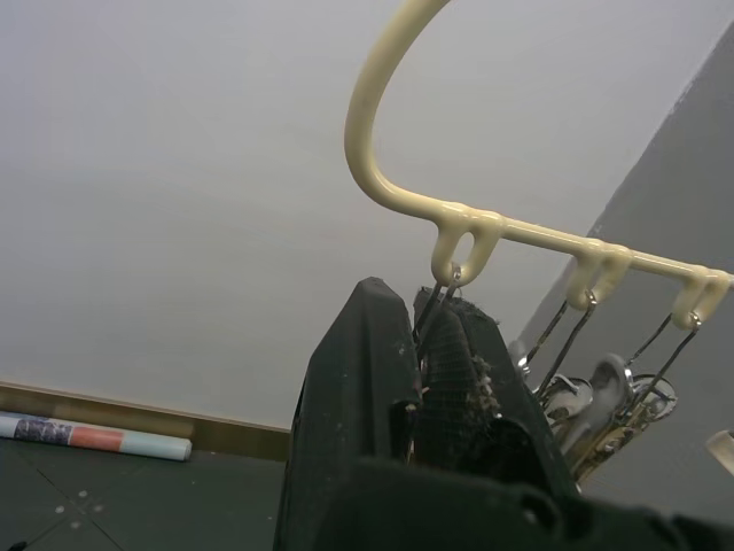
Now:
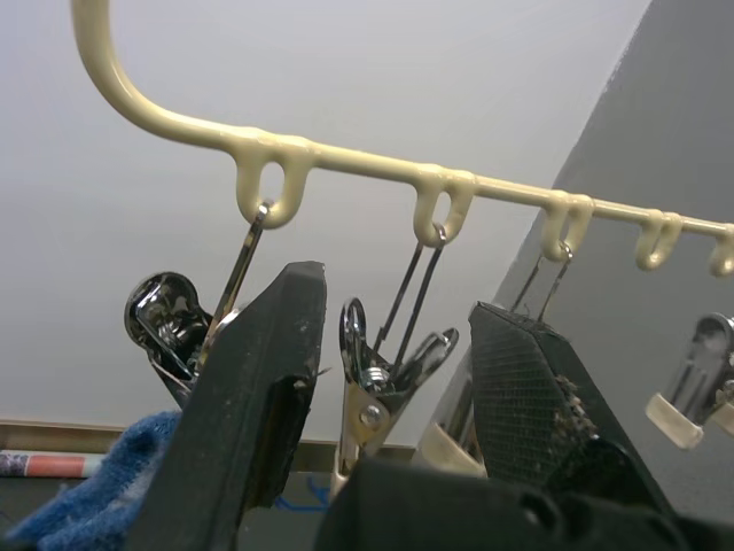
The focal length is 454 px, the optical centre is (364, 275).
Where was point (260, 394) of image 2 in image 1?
on the gripper
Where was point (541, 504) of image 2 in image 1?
on the gripper
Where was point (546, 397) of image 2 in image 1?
on the gripper
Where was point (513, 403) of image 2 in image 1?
on the gripper
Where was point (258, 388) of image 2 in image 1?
on the gripper
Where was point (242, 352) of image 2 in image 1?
on the gripper
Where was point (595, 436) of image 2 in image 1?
on the gripper
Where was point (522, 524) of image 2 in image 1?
on the gripper
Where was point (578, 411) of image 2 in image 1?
on the gripper
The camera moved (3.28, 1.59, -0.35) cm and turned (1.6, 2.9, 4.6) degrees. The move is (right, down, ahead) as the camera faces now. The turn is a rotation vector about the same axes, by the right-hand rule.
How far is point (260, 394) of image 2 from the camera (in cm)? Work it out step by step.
Same point in image 1: it moves with the camera, so can't triangulate
Depth by eye: about 6.1 cm
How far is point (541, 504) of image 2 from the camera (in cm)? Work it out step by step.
Same point in image 1: it moves with the camera, so can't triangulate
Depth by eye: about 4.6 cm
